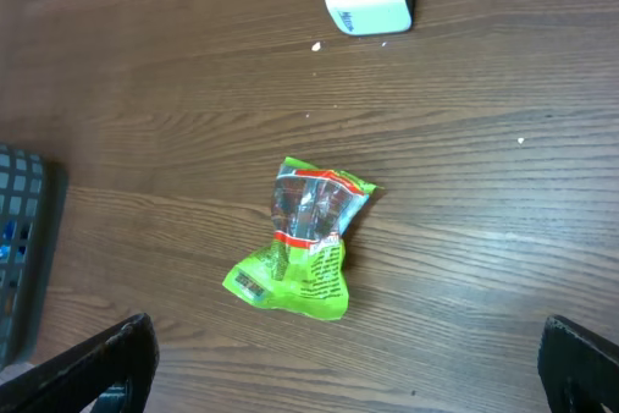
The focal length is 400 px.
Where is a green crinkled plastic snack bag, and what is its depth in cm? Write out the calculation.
Location: (288, 277)
Endpoints: (281, 308), (319, 169)
Size in pixels = √((319 − 281)² + (308 − 169)²) = 144 px
Real size ≈ 14.9 cm
Depth = focal length × real size / size in pixels = 400 × 14.9 / 144 = 41.4 cm
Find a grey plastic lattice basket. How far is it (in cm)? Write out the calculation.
Location: (11, 185)
Endpoints: (12, 148), (12, 363)
Size in pixels = 363 − 148 = 215 px
Real size ≈ 33.2 cm
Depth = focal length × real size / size in pixels = 400 × 33.2 / 215 = 61.8 cm
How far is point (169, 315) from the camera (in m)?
0.526
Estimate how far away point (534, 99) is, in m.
0.376
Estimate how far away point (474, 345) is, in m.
0.363
